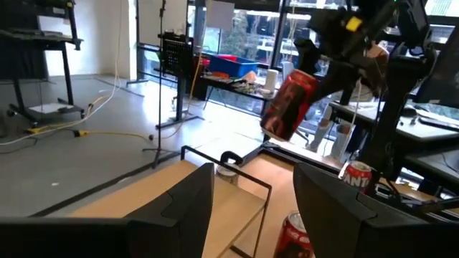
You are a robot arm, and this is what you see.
Grasp planning: width of the red cola can at (289, 107) (cm)? Number only.

5.8

Please report the distance between the lens and the red cola can at (289, 107). Measure in cm. Number only.

39.5

Find the depth of the red Coca-Cola can at (294, 246). Measure in cm. Number only.

38.7

